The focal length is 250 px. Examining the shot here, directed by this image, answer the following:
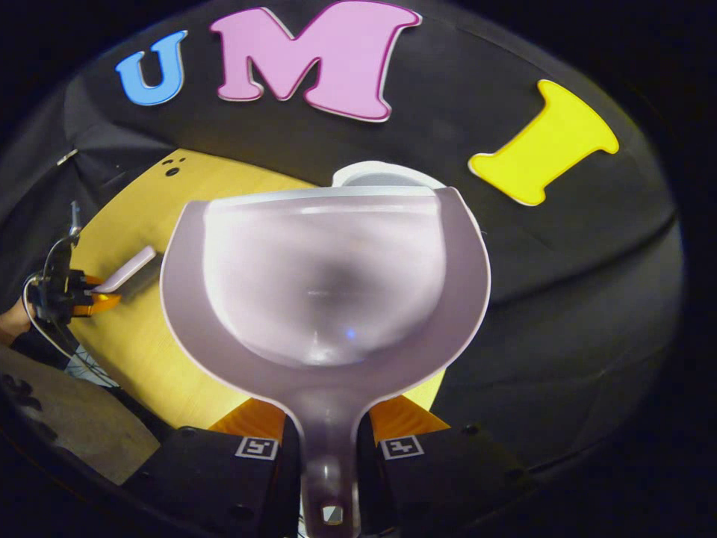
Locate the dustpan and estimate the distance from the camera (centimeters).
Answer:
[326,291], 16.2 centimeters

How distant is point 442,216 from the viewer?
16.9 cm

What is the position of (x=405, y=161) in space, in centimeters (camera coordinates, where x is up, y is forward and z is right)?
(21.7, 38.2, 8.9)

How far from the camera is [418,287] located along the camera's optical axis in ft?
0.532

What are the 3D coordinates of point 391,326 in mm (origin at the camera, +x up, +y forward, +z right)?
(-43, 154, 23)

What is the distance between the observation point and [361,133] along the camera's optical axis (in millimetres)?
353

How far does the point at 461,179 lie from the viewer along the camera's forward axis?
14.45 inches

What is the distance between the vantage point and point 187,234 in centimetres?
13.5

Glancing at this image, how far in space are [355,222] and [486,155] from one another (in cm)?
29.2

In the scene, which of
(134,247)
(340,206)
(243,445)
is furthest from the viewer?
(134,247)

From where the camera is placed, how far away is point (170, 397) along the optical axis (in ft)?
0.896

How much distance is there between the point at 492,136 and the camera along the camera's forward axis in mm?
258

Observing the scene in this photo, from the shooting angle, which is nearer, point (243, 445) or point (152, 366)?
point (243, 445)

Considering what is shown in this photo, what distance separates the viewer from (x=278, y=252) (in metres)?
0.163

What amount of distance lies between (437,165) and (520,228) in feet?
0.706

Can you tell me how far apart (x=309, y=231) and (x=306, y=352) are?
0.310ft

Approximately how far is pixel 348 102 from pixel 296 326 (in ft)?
1.197

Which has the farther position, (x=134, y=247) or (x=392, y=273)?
(x=134, y=247)
